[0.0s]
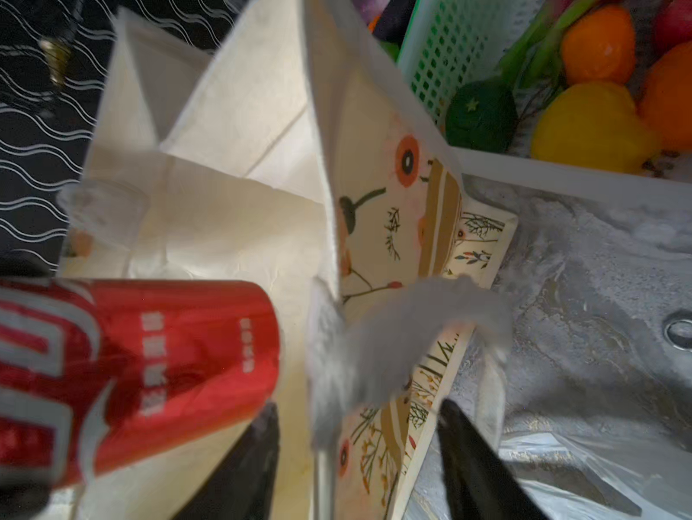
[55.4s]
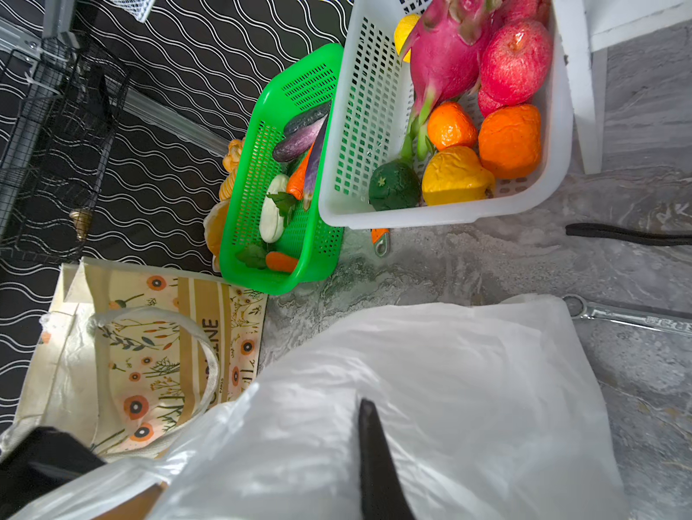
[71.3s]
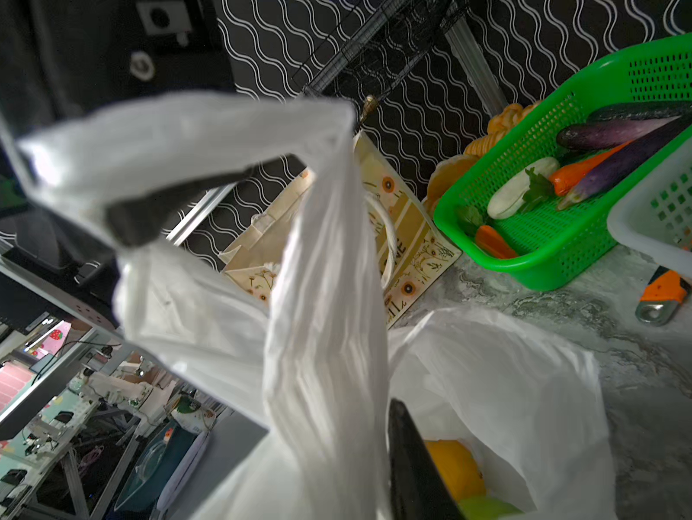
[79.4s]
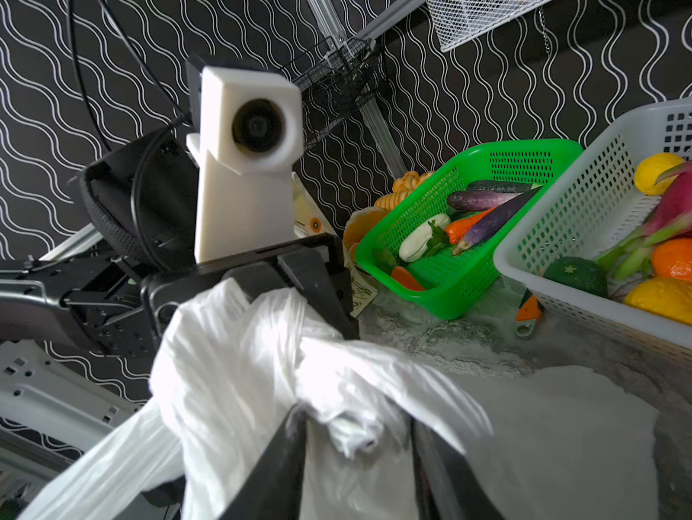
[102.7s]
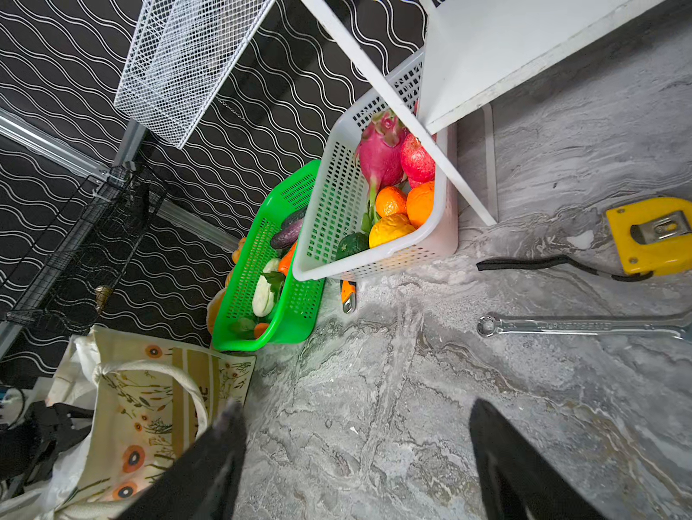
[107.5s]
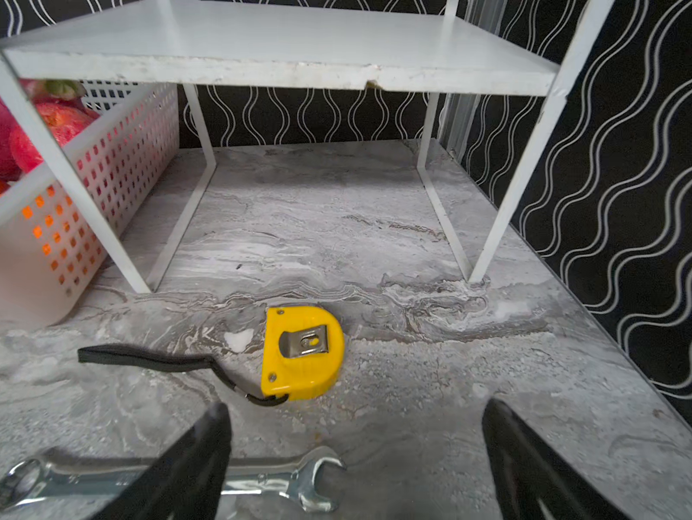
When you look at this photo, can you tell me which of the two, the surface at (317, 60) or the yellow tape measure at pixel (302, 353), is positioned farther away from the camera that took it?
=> yellow tape measure at pixel (302, 353)
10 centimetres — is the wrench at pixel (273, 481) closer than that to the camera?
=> nope
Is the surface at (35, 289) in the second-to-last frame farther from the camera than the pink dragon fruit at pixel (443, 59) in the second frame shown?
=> yep
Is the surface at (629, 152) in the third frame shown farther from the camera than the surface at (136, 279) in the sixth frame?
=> yep
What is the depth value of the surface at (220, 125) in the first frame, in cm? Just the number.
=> 9.5
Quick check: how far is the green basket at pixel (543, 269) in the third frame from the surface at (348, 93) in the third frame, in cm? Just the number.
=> 55.0
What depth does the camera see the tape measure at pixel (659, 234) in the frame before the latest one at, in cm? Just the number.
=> 21.2
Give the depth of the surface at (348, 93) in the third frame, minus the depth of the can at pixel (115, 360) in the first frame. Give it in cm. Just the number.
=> 56.9
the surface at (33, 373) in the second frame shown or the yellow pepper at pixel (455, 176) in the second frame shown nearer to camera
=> yellow pepper at pixel (455, 176) in the second frame shown
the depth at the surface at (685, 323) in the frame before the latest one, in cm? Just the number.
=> 20.0
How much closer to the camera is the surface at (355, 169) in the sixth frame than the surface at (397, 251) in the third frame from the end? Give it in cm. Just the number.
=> 21.6
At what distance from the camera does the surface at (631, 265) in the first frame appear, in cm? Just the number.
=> 22.6
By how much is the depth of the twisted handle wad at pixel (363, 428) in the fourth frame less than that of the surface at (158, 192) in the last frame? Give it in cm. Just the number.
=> 25.8
